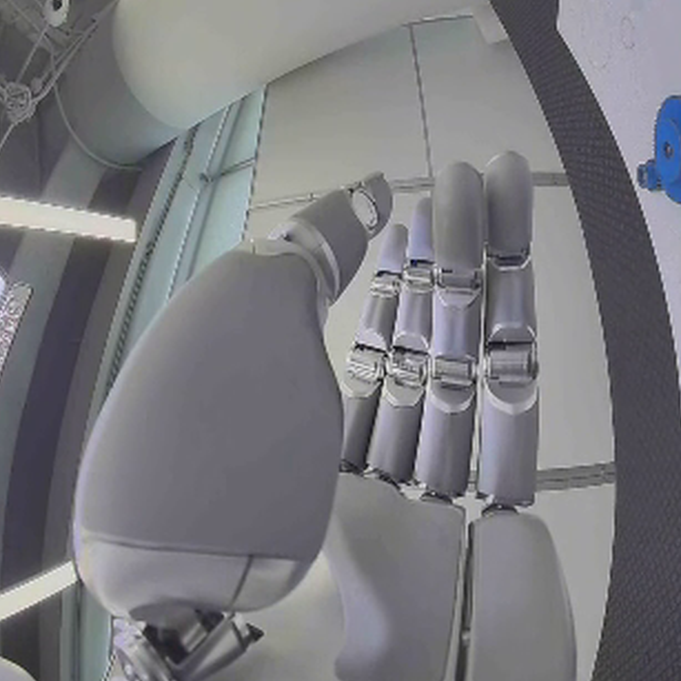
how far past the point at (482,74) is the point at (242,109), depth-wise 0.577 m
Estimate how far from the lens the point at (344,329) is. 1.079 m
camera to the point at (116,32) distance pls 0.847 m
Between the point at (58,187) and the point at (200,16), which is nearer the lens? The point at (200,16)
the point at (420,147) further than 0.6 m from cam Yep
